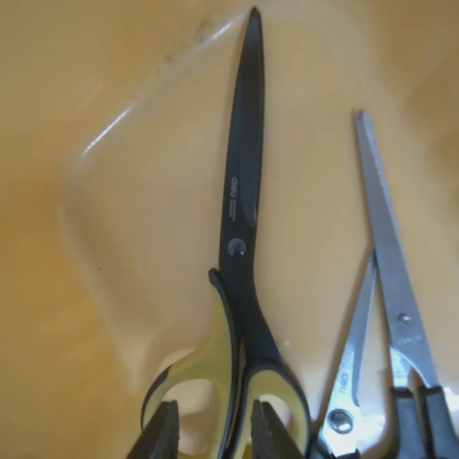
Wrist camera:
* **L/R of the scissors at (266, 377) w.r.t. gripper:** Right.
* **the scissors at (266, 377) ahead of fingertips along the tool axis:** 7 millimetres.
